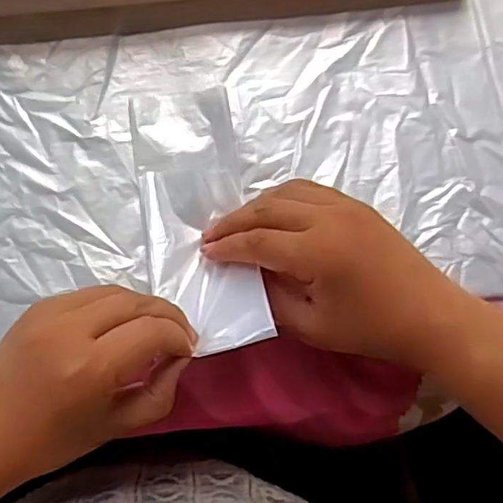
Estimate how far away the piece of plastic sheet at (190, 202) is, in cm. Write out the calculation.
Endpoints: (167, 95), (221, 352)
Actual size ≈ 14.9 cm
Size in the image = √((221 - 167)² + (352 - 95)²) = 263 px
Focal length ≈ 560 px
Distance from the camera = focal length · actual size / size in the image = 560 · 14.9 / 263 = 31.7 cm
